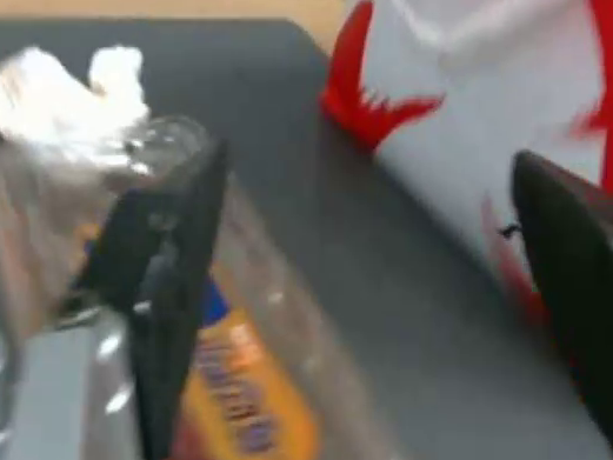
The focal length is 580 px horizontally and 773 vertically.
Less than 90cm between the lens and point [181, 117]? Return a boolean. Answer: True
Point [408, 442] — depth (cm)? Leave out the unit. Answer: 25.5
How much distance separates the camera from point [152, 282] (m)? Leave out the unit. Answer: 0.082
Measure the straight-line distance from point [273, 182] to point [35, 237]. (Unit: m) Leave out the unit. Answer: 0.142
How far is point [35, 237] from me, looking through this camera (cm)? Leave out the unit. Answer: 26.5
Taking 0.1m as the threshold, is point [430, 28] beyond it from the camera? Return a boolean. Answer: True
